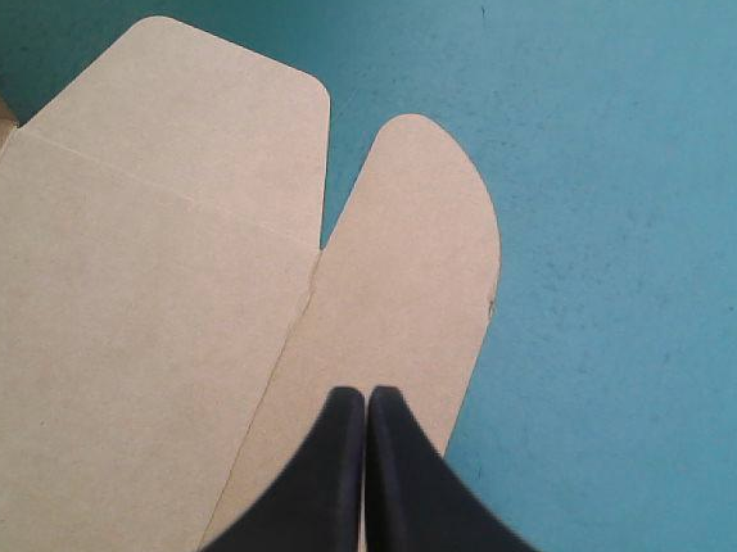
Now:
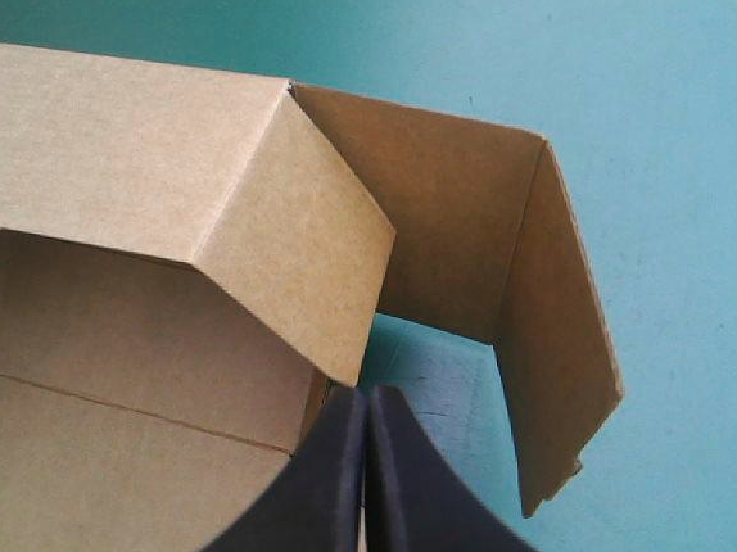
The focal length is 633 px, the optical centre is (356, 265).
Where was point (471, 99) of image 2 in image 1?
[484, 10]
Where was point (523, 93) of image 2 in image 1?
[544, 10]
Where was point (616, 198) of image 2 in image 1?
[634, 148]
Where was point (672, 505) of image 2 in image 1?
[645, 501]
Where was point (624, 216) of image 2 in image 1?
[640, 170]
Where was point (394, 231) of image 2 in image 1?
moved
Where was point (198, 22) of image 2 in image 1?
out of view
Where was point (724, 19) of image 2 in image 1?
out of view
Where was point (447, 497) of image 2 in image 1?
on the gripper
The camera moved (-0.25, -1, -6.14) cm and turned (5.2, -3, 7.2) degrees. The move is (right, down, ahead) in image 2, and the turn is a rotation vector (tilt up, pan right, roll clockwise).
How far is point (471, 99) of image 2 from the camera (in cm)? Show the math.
Match in image 1: (484, 10)
Lens distortion: small
Corrected for the turn = (484, 10) rotated by (-5.2, 3, -7.2) degrees = (485, 57)
Disparity in y = 57 − 99 = -42 px
Pixels from centre = 57 − 265 = -208 px
Depth = (focal length × move down − pixels from centre × move ahead) / disparity = (633 × (-1) − (-208) × (-6.14)) / (-42) = (-633 − 1277.12) / (-42) = -1910.12 / (-42) = 45.5 cm
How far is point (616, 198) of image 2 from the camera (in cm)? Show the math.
Match in image 1: (634, 148)
Lens distortion: small
Corrected for the turn = (634, 148) rotated by (-5.2, 3, -7.2) degrees = (656, 168)
Disparity in x = 656 − 616 = 40 px
Pixels from centre = 656 − 356 = 300 px
Depth = (focal length × move right − pixels from centre × move ahead) / disparity = (633 × (-0.25) − 300 × (-6.14)) / 40 = (-158.25 − (-1842)) / 40 = 1683.75 / 40 = 42.1 cm
